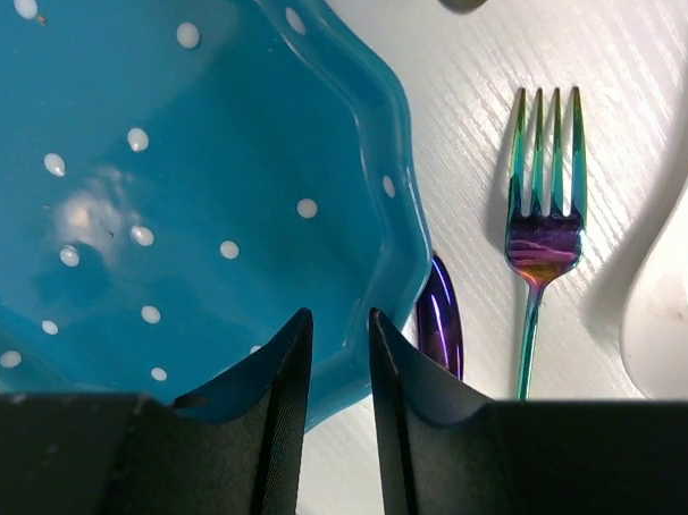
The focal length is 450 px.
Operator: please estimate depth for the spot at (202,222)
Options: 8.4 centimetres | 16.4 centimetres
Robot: 16.4 centimetres
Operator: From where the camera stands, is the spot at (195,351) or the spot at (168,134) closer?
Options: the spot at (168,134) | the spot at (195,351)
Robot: the spot at (168,134)
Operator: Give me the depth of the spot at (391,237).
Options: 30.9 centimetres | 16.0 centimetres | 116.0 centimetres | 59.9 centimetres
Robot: 16.0 centimetres
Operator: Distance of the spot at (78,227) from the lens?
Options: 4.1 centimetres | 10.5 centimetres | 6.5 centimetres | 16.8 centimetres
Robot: 16.8 centimetres
